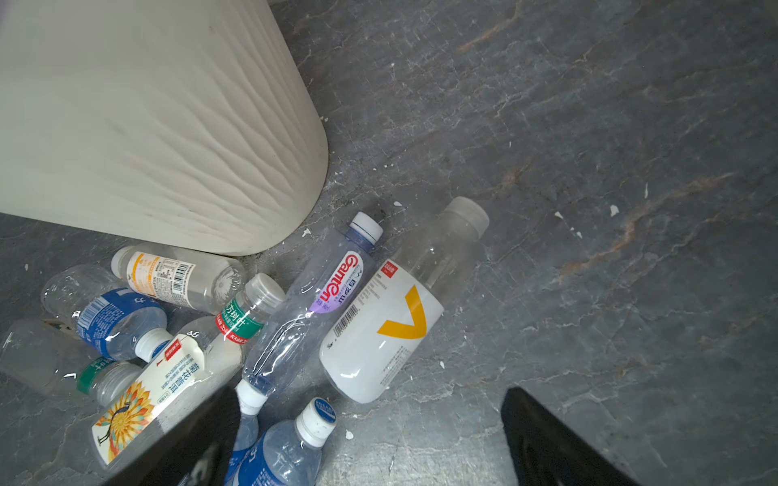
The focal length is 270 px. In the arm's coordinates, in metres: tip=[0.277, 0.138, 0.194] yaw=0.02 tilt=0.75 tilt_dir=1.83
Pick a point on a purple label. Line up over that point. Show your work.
Purple label: at (324, 303)
Going straight down, the gripper lands at: (405, 354)
Error right in the picture ≈ -0.072 m
Error up in the picture ≈ 0.039 m
Picture right, in the arm's axes = (cos(yaw), sin(yaw)) = (cos(0.02), sin(0.02)) = (1.000, 0.020)
Picture up, in the arm's axes = (-sin(yaw), cos(yaw)) = (-0.020, 1.000)
Move = error right * picture right + error up * picture up = -0.072 * (1.000, 0.020) + 0.039 * (-0.020, 1.000) = (-0.073, 0.038) m
Target = tip + move = (0.277, 0.138) + (-0.073, 0.038) = (0.204, 0.176) m
Distance to move = sqrt((-0.073)^2 + 0.038^2) = 0.082 m
Already lined up (within 0.02 m)? 0.082 >= 0.02, so no
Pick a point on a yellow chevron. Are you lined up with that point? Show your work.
Yellow chevron: at (386, 329)
Going straight down, the gripper lands at: (405, 354)
Error right in the picture ≈ -0.014 m
Error up in the picture ≈ 0.017 m
Picture right, in the arm's axes = (cos(yaw), sin(yaw)) = (cos(0.02), sin(0.02)) = (1.000, 0.020)
Picture up, in the arm's axes = (-sin(yaw), cos(yaw)) = (-0.020, 1.000)
Move = error right * picture right + error up * picture up = -0.014 * (1.000, 0.020) + 0.017 * (-0.020, 1.000) = (-0.014, 0.017) m
Target = tip + move = (0.277, 0.138) + (-0.014, 0.017) = (0.263, 0.155) m
Distance to move = sqrt((-0.014)^2 + 0.017^2) = 0.022 m
Lined up (within 0.02 m)? 0.022 >= 0.02, so no
